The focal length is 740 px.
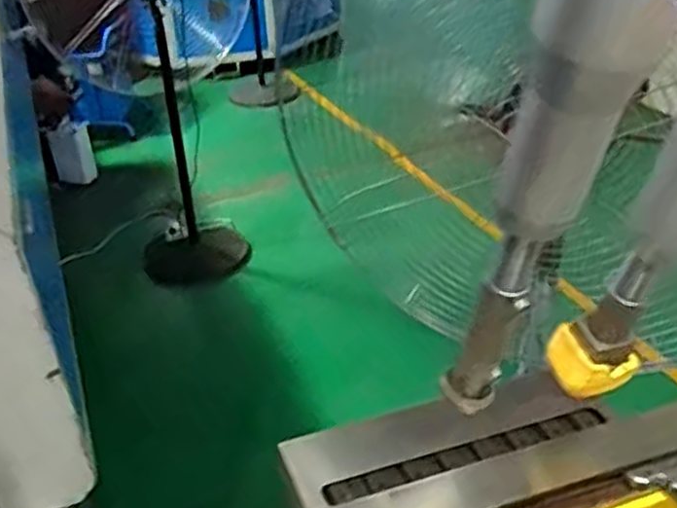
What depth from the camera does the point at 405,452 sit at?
75.6cm

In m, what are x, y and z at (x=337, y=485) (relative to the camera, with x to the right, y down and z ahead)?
(-0.002, 0.232, 0.720)

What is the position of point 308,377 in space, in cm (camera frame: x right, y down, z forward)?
(-9.4, 39.4, 230.9)

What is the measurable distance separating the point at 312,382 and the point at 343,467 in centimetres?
156.4

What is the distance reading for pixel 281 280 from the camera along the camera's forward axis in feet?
8.773

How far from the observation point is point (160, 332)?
95.24 inches

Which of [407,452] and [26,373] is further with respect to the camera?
[26,373]

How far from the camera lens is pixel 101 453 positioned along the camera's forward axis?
7.413ft

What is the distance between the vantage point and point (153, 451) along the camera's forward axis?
2252mm

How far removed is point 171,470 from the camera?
2.218m

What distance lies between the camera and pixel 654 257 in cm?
60.2

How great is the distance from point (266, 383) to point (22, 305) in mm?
1522

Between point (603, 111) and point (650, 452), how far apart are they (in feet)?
1.412

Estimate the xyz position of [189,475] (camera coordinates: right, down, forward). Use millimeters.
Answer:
(-457, 680, 2203)

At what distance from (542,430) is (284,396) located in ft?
5.168

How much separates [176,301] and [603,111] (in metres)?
2.177

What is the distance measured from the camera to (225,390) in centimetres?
232.5

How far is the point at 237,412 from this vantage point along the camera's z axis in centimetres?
228.7

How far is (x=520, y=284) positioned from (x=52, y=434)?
0.685 meters
